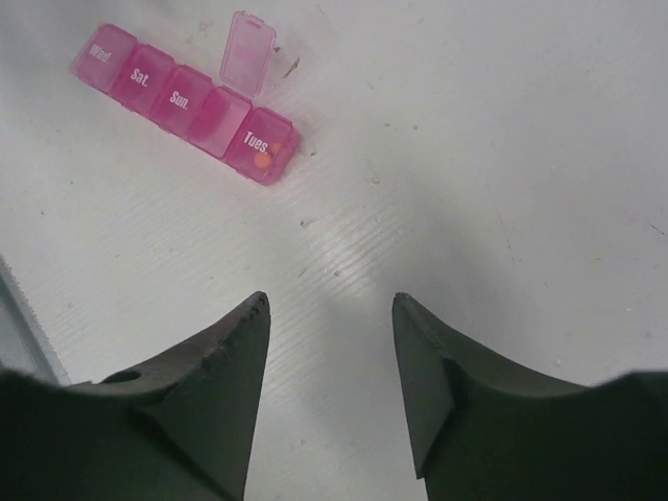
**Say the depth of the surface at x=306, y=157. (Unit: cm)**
24.9 centimetres.

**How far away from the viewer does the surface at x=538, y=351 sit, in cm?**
22.4 centimetres.

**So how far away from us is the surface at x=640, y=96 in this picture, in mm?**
225 millimetres.

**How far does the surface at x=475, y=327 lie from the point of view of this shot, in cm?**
23.0 centimetres.

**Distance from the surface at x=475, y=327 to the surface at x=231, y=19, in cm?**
24.5 centimetres.

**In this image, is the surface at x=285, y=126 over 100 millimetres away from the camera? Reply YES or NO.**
YES.

